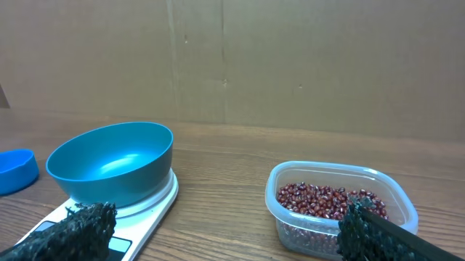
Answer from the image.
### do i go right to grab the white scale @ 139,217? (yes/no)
no

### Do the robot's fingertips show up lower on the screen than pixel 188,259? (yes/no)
no

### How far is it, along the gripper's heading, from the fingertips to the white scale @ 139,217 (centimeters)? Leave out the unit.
16.8

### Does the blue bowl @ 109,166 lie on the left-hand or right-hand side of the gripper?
left

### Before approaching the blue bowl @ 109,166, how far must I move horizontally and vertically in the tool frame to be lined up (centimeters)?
left by 20.7, then down by 15.0

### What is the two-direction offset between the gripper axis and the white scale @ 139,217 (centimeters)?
left by 12.5, then down by 17.0

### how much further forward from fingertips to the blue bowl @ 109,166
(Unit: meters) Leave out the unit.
0.261

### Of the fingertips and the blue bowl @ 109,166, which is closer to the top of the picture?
the blue bowl @ 109,166

